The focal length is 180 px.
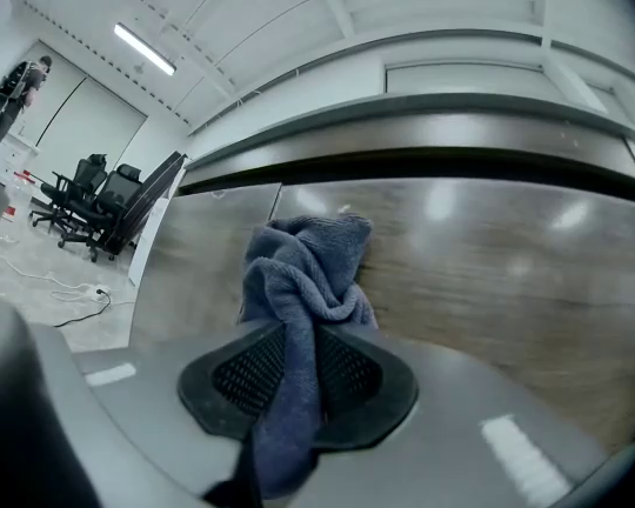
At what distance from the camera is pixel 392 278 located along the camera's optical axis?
101mm

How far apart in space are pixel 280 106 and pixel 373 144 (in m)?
1.802

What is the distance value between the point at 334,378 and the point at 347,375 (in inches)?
0.51

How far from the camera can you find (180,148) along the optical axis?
2.515m

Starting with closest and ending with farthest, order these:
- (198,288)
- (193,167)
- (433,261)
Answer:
1. (433,261)
2. (198,288)
3. (193,167)

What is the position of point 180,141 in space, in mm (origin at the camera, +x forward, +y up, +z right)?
(2476, 2174, -2706)

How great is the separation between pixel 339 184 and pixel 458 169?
0.090m

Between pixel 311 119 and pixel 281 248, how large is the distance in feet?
0.522

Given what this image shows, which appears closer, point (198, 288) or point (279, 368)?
point (279, 368)

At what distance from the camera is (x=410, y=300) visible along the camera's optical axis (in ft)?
0.304

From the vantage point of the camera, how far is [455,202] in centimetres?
9.2

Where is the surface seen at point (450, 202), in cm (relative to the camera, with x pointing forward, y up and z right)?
(9.3, 3.0, 8.4)

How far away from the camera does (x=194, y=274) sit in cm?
19.8

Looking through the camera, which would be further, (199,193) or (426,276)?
(199,193)

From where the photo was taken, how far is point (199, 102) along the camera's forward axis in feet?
6.456

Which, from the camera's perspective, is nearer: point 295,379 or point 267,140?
point 295,379

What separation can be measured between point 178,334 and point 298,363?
0.644ft

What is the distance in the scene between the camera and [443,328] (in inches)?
3.19

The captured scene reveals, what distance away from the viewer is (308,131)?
170 millimetres

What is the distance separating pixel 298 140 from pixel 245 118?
7.181 ft

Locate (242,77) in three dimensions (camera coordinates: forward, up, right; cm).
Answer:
(153.9, 233.5, -96.4)

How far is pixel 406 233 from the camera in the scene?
0.337 feet

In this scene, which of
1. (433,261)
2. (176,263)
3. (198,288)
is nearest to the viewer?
(433,261)
